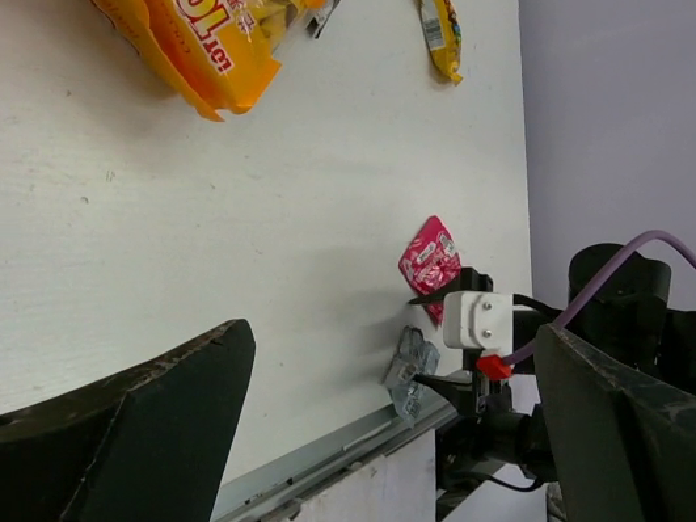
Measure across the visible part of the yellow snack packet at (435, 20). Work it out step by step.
Real span ≈ 3.7 cm
Opposite edges: (422, 24), (455, 16)
Span in the image = √((455 − 422)² + (24 − 16)²) = 34 px
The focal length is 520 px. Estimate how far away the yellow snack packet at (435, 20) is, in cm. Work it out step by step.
Depth = focal length × real span / span in the image = 520 × 3.7 / 34 = 56.6 cm
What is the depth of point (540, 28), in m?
0.841
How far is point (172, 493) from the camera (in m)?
0.103
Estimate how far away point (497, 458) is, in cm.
62.3
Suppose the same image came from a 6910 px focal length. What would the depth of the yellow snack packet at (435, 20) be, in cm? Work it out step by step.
Depth = focal length × real span / span in the image = 6910 × 3.7 / 34 = 752.0 cm
